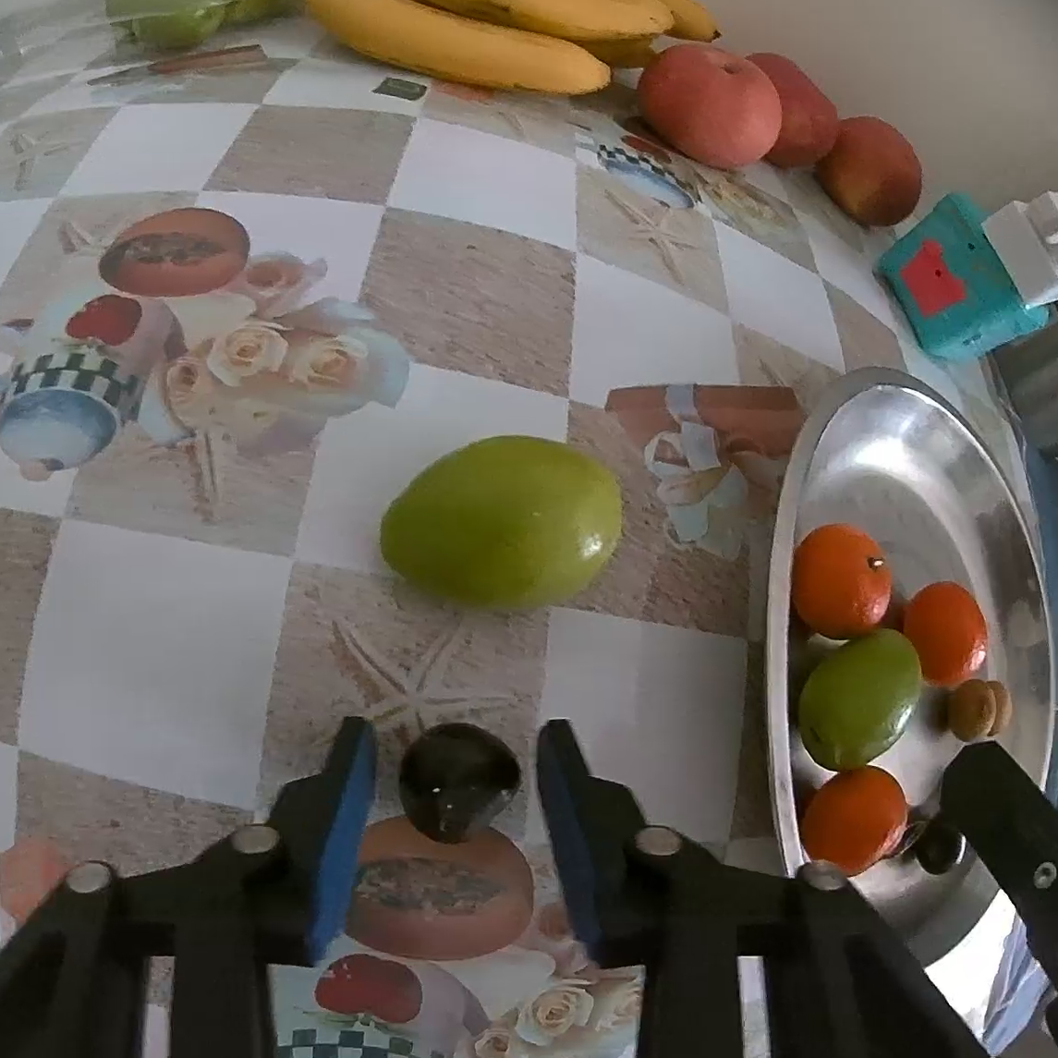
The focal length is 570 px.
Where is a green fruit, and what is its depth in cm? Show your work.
Pixel: (509, 522)
Edges: (382, 522), (621, 522)
Span in the image = 621 - 382 = 239 px
True span ≈ 5.1 cm
Distance from the camera = focal length × true span / span in the image = 570 × 5.1 / 239 = 12.2 cm
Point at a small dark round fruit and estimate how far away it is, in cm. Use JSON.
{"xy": [457, 772], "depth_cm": 11.2}
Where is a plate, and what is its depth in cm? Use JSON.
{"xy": [883, 456], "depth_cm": 17.6}
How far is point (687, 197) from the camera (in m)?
0.189
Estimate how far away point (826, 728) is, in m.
0.130
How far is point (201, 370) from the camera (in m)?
0.136
